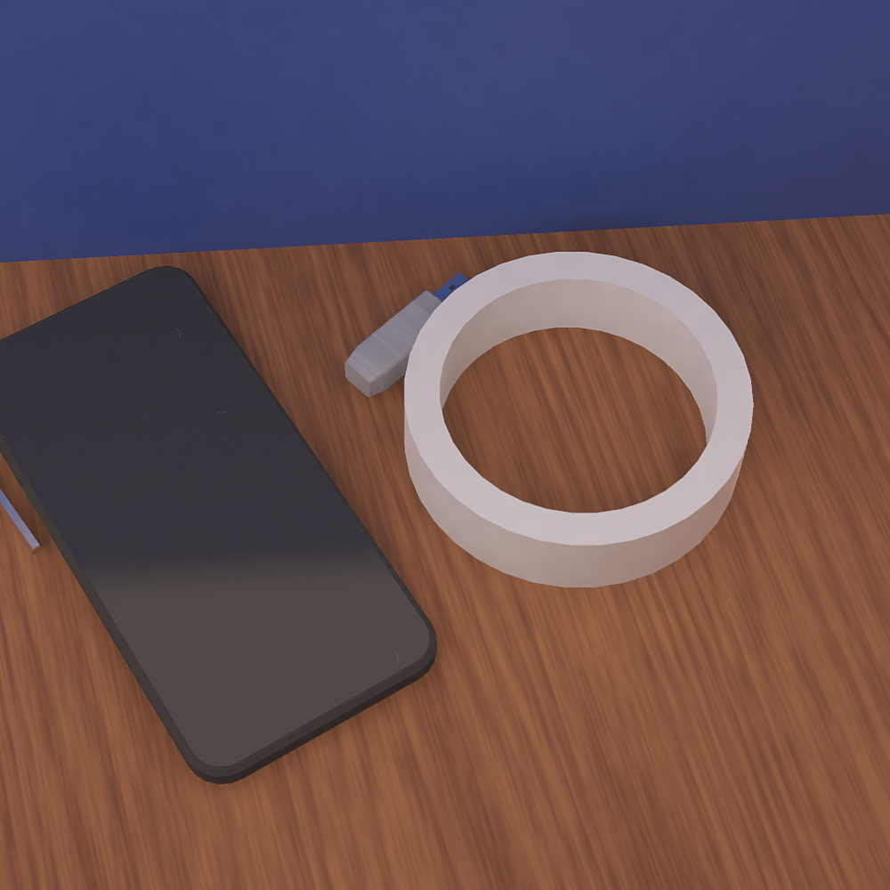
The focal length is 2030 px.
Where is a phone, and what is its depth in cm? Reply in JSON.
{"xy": [203, 526], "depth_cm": 54.8}
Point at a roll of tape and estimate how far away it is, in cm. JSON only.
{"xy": [594, 305], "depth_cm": 58.3}
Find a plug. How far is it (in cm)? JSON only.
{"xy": [394, 343], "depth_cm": 57.7}
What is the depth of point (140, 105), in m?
0.55
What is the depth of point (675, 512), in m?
0.53
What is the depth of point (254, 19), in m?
0.52
